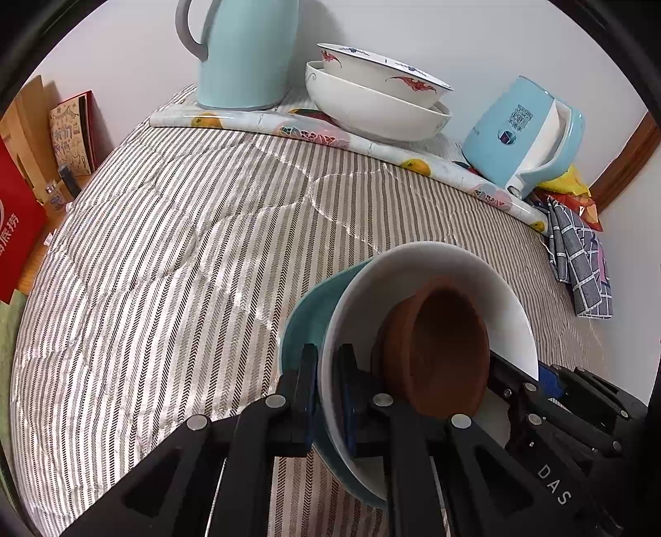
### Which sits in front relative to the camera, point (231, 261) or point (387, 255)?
That's point (387, 255).

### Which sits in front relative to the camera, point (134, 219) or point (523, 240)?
That's point (134, 219).

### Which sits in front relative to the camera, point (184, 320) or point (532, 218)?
That's point (184, 320).

